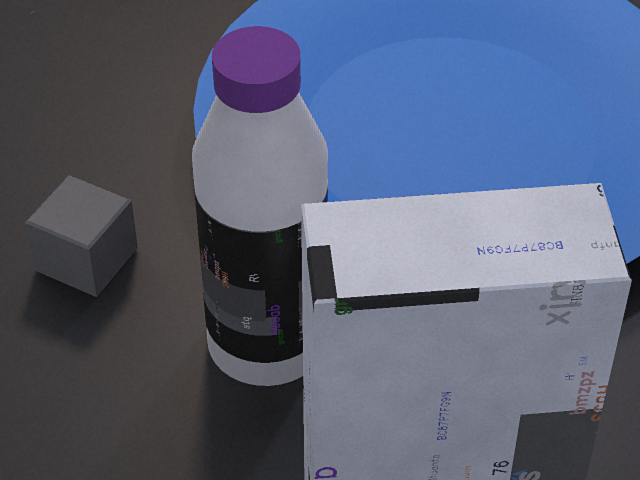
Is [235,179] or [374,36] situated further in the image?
[374,36]

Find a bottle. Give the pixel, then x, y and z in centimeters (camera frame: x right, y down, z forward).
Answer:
(256, 204), at (-2.2, -1.2, 53.7)

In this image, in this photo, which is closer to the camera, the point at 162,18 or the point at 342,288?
the point at 342,288

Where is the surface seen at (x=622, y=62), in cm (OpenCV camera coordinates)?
(14.3, -8.4, 72.8)

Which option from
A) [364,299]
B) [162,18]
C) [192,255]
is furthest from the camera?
[162,18]

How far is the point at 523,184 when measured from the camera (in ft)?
2.247

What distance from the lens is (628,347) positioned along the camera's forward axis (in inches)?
24.70

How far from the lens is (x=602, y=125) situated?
709 mm

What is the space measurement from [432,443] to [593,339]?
6.4 cm

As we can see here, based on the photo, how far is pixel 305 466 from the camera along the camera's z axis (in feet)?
1.768

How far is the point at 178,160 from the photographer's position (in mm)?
701

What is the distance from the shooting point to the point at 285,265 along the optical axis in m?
0.563

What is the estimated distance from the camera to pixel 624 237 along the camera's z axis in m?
0.646

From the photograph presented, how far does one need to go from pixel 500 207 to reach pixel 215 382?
204 mm

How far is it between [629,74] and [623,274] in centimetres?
31.2

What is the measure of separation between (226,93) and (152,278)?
0.513 ft

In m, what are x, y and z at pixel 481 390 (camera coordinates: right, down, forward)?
(0.048, 0.045, 0.460)

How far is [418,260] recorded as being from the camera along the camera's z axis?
433mm
